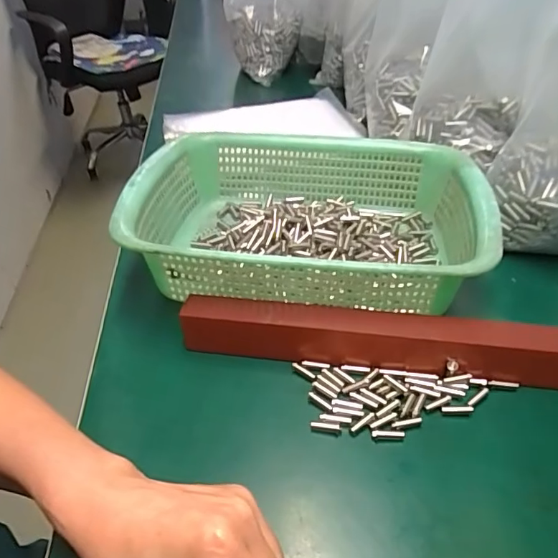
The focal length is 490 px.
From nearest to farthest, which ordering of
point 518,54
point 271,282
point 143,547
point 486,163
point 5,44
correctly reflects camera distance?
point 143,547 → point 271,282 → point 518,54 → point 486,163 → point 5,44

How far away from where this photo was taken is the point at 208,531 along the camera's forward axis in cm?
20.3

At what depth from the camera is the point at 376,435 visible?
0.313 meters

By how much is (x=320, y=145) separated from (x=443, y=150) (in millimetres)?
121

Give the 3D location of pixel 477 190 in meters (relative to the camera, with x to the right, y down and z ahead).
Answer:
(0.170, -0.073, 0.423)

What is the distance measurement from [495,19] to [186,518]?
0.480 metres

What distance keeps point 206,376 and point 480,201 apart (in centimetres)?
26.4

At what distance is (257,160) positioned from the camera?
0.524 m

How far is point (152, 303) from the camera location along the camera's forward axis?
0.409m

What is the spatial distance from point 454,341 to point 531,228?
0.174 m

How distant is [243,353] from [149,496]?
0.159m

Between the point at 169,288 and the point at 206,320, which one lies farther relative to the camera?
the point at 169,288

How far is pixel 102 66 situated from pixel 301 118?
1619 millimetres

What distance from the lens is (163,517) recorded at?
0.214 m

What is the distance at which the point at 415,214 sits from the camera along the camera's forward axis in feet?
1.663

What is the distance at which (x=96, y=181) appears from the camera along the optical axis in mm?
2349

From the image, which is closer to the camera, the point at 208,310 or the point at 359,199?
the point at 208,310

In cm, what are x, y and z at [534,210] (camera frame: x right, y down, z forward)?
(22.3, -5.7, 42.7)

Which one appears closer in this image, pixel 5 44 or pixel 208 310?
pixel 208 310

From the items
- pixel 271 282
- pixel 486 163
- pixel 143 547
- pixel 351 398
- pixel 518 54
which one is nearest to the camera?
pixel 143 547

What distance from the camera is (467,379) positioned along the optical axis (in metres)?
0.341

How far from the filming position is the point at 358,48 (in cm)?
72.9

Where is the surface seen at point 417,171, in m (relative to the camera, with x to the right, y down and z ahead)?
(0.141, -0.104, 0.502)
